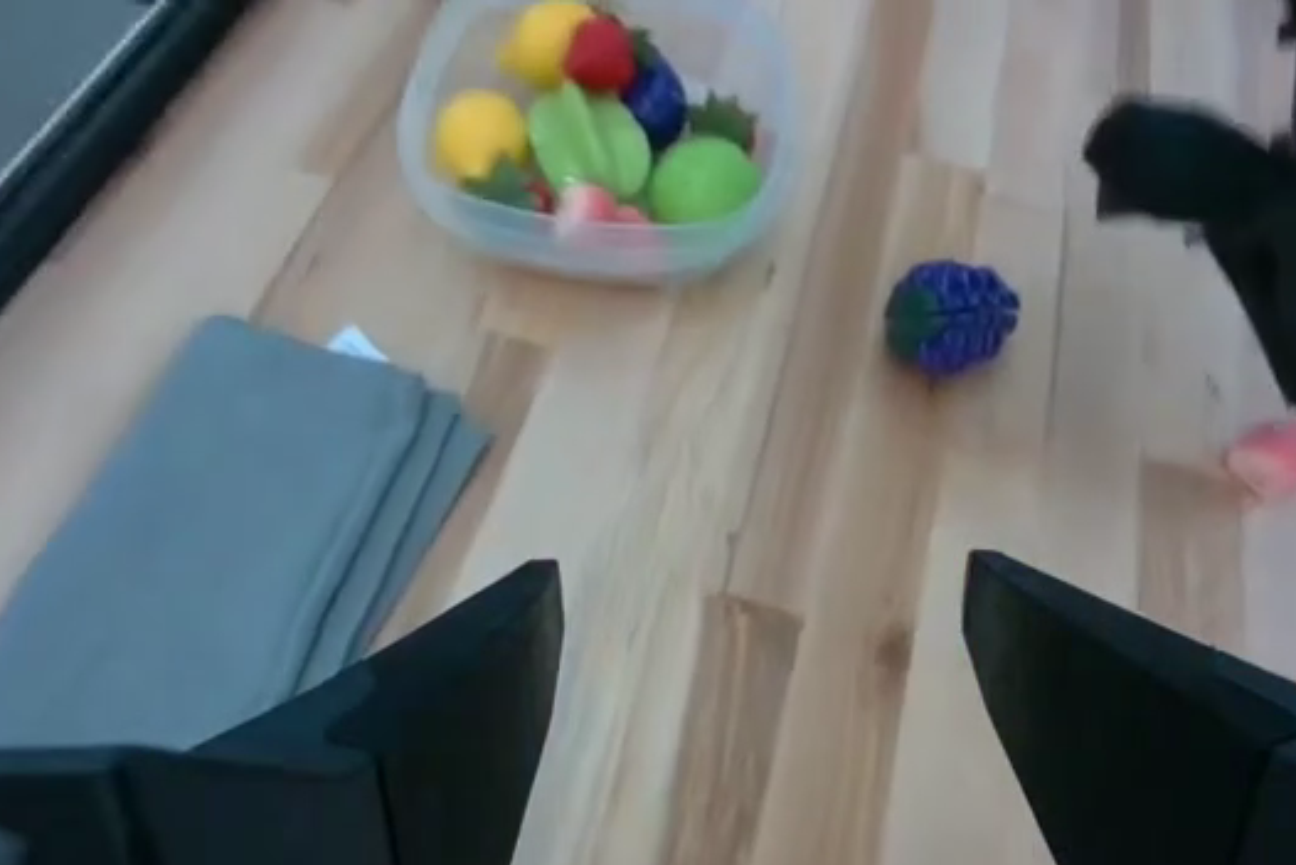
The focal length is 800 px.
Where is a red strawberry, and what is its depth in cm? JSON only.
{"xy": [597, 65], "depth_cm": 35.3}
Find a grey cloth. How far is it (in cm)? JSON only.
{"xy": [215, 580], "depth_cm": 28.7}
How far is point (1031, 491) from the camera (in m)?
0.344
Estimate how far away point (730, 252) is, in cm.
33.4
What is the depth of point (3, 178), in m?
0.342
